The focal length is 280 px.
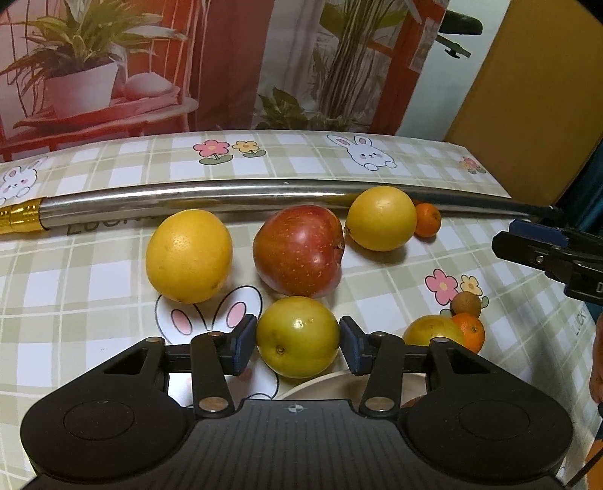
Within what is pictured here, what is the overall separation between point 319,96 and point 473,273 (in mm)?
446

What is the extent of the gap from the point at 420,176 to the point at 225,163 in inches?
9.70

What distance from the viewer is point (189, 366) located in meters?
0.090

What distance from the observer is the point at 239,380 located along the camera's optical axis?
0.148 metres

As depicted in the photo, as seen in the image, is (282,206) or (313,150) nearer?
(282,206)

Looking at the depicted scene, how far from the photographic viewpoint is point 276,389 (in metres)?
0.149

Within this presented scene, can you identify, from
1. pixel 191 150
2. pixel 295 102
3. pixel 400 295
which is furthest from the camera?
pixel 295 102

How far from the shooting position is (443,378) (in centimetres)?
6.5

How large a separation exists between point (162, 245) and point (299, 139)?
9.80 inches

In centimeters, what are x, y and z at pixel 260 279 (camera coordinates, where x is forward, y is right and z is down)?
(19.4, -2.5, 2.0)

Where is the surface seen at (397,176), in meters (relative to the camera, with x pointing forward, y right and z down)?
(0.324, 0.125, -0.092)

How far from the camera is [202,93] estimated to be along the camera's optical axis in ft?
1.365

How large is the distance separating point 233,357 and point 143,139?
296mm

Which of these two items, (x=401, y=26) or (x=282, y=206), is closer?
(x=282, y=206)

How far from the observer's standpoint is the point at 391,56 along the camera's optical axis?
462 millimetres

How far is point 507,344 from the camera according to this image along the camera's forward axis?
0.656 ft

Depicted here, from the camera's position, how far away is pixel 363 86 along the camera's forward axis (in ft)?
1.667

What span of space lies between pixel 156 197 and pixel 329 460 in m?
0.201

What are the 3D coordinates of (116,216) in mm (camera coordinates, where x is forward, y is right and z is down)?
(184, -141, -27)

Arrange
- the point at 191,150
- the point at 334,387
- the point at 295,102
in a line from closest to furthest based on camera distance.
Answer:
the point at 334,387 < the point at 191,150 < the point at 295,102

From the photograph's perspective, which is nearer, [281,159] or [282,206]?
[282,206]

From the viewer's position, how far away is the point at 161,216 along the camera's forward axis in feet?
0.669

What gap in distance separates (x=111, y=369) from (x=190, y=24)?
46.6 cm
